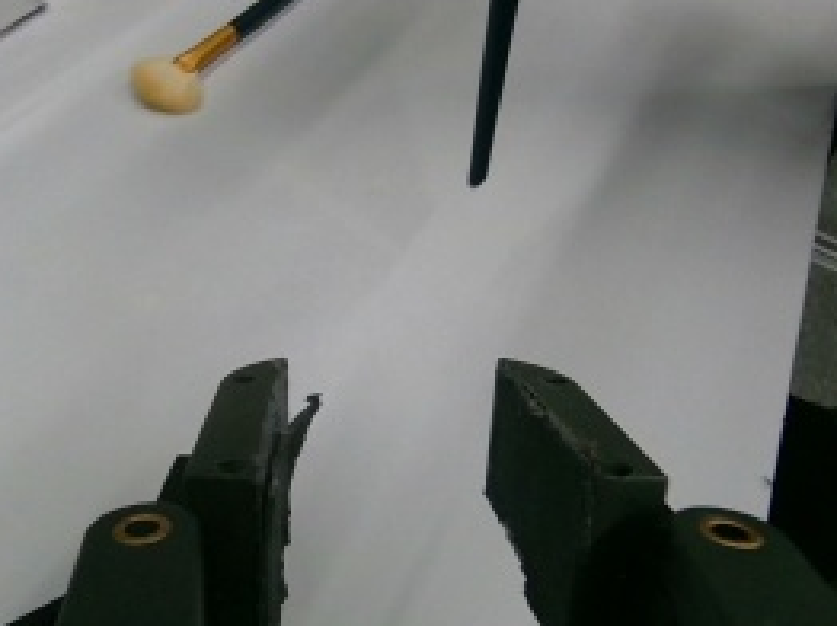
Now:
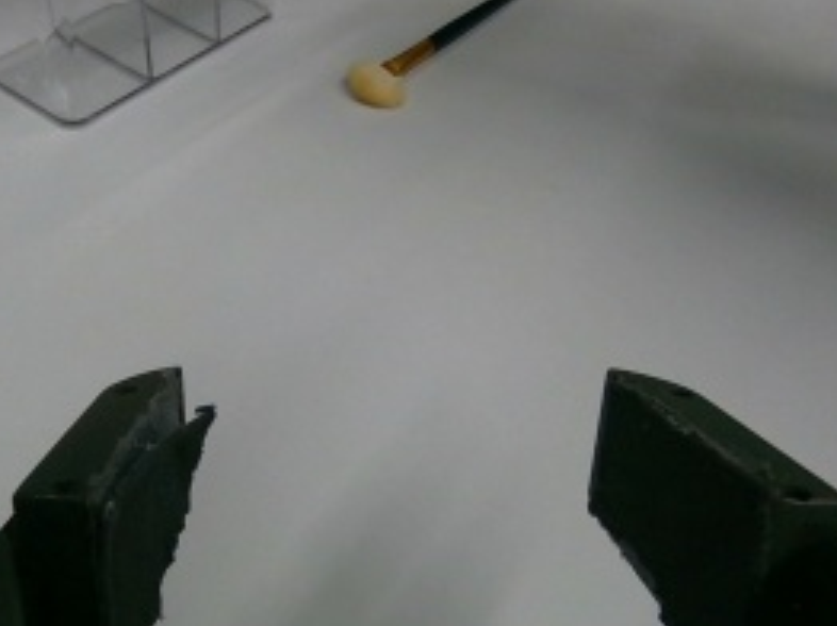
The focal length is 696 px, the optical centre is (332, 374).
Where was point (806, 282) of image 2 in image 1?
[643, 273]
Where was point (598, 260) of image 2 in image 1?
[420, 271]
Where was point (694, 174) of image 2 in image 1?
[525, 159]
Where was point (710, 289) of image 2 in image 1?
[542, 292]
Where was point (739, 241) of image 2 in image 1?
[573, 232]
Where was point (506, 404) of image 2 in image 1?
[311, 460]
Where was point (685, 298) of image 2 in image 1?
[514, 306]
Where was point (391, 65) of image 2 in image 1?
[185, 60]
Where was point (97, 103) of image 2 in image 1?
out of view
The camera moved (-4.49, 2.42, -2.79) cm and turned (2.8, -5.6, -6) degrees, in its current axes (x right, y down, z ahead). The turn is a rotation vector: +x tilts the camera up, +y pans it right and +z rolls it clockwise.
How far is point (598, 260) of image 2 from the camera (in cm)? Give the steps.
Match in image 1: (420, 271)
Lens distortion: small
With the camera's turn undone = (420, 271) rotated by (-2.8, 5.6, 6) degrees = (498, 317)
Parallax in x = 498 - 598 = -100 px
Pixels from centre = 498 - 332 = 166 px
Depth = (focal length * move right - pixels from centre * move ahead) / parallax = (696 * (-4.49) - 166 * (-2.79)) / (-100) = (-3125.04 - (-463.14)) / (-100) = -2661.9 / (-100) = 26.6 cm
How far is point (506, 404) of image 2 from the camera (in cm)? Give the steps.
Match in image 1: (311, 460)
Lens distortion: small
With the camera's turn undone = (311, 460) rotated by (-2.8, 5.6, 6) degrees = (368, 496)
Parallax in x = 368 - 506 = -138 px
Pixels from centre = 368 - 332 = 36 px
Depth = (focal length * move right - pixels from centre * move ahead) / parallax = (696 * (-4.49) - 36 * (-2.79)) / (-138) = (-3125.04 - (-100.44)) / (-138) = -3024.6 / (-138) = 21.9 cm
